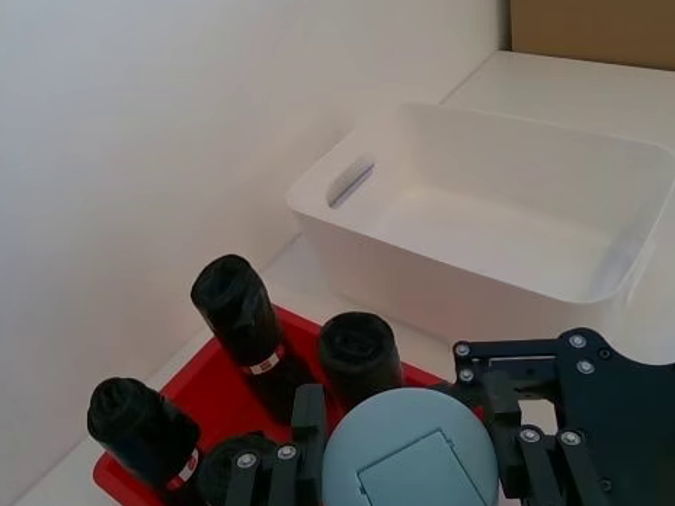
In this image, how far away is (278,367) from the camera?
1.409 ft

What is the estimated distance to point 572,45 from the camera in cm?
82.2

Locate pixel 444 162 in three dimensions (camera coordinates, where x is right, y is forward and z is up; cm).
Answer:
(11.6, 61.1, 9.9)

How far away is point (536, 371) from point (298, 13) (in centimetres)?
46.9

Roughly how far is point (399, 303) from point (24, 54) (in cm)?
33.9

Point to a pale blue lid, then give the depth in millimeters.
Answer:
(409,463), 167 millimeters

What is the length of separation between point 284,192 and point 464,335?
26.0 centimetres

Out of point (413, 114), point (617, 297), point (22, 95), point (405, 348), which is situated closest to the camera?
point (617, 297)

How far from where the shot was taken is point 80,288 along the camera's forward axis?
478 mm

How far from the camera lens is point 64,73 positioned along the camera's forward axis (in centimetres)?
41.4

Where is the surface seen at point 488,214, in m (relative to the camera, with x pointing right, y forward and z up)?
(0.162, 0.605, 0.041)

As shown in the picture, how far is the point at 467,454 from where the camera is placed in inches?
6.53

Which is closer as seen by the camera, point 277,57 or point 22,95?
point 22,95

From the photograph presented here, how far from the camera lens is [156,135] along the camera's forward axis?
486mm

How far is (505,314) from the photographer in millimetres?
415

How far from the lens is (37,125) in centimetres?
41.2

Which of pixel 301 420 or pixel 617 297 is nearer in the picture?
pixel 301 420

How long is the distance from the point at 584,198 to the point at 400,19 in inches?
12.77
